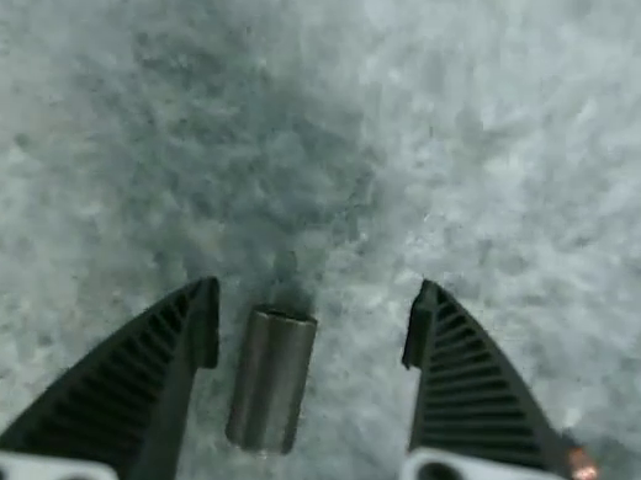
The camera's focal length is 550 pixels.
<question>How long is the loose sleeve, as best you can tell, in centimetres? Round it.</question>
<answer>Around 4cm</answer>
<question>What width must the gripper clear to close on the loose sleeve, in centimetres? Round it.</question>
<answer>Around 2cm</answer>
